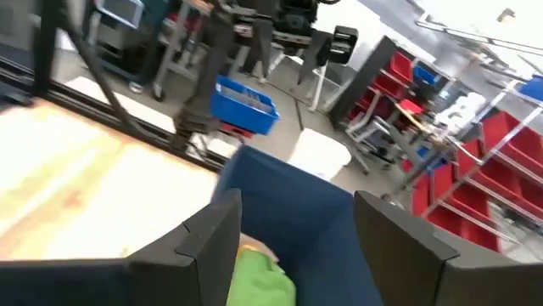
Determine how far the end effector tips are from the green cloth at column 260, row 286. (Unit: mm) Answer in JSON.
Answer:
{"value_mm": 444}
